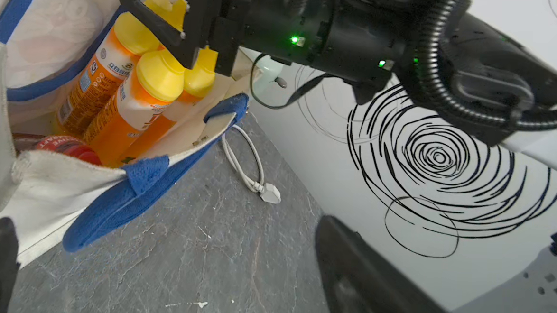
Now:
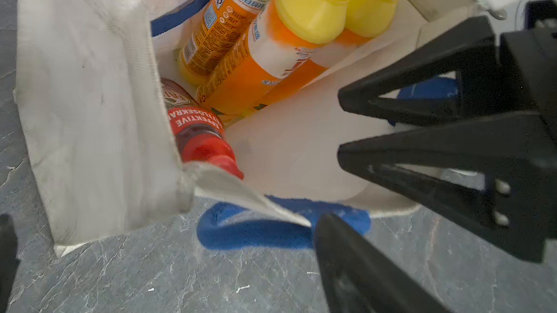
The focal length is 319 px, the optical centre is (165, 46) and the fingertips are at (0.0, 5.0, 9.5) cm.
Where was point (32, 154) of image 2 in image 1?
out of view
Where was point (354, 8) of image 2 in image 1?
[188, 76]
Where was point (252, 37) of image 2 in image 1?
[120, 98]
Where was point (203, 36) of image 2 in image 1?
[78, 98]
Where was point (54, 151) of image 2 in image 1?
out of view
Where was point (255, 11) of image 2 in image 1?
[121, 77]
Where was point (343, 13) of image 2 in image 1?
[182, 80]
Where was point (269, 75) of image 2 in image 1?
[132, 128]
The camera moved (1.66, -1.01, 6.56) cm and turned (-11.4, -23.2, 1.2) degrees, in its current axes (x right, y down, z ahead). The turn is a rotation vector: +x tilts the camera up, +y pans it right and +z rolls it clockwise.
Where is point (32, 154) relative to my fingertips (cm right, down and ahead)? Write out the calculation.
Match in image 1: out of view, so can't triangulate
Estimated depth ≈ 30.7 cm
Right of the camera ≈ -12.8 cm
Down from the camera ≈ 9.8 cm
From the fingertips = (right, down, depth) - fingertips = (-12.8, 9.8, 30.7) - (0.0, 5.0, 9.5) = (-12.8, 4.8, 21.2) cm
Between the fingers? no
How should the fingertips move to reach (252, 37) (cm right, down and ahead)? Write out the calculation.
Match in image 1: (120, 98)
Lens distortion: small
Corrected for the turn = (120, 98) rotated by (11.4, 23.2, -1.2) degrees = (252, 33)
Parallax in y = 33 - 37 = -4 px, too small to triangulate
Estimated depth ≈ 26.7 cm
Right of the camera = (x - centre x) * depth / focal length = (252 - 165) * 26.7 / 319 = 7.3 cm
Down from the camera = (y - centre y) * depth / focal length = (37 - 46) * 26.7 / 319 = -0.8 cm
From the fingertips = (right, down, depth) - fingertips = (7.3, -0.8, 26.7) - (0.0, 5.0, 9.5) = (7.3, -5.8, 17.2) cm
Between the fingers? no
